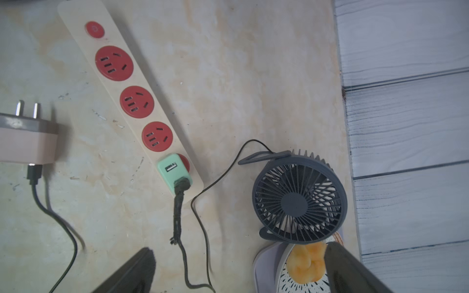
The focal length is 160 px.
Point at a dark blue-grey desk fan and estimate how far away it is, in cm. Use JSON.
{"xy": [299, 195], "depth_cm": 23.0}
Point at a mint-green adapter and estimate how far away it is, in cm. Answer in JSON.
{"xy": [173, 171], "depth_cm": 18.0}
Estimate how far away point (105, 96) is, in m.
0.212
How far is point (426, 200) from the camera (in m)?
0.349
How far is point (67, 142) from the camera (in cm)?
19.8
